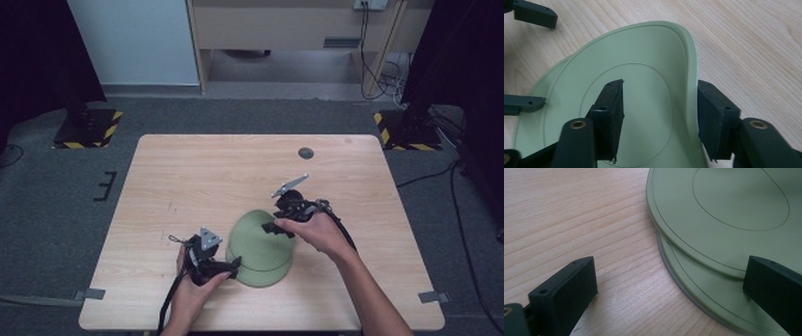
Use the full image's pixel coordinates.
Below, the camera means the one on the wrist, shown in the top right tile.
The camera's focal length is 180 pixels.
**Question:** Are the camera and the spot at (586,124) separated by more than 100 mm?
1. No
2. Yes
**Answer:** 1. No

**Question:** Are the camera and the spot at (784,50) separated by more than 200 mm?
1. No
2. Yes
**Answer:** 1. No

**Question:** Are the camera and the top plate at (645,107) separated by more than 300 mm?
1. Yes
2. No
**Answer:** 2. No

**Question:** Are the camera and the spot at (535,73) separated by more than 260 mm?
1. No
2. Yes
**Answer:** 1. No

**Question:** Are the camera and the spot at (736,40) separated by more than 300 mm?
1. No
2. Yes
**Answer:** 1. No

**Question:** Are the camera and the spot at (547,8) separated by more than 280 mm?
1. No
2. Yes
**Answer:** 1. No

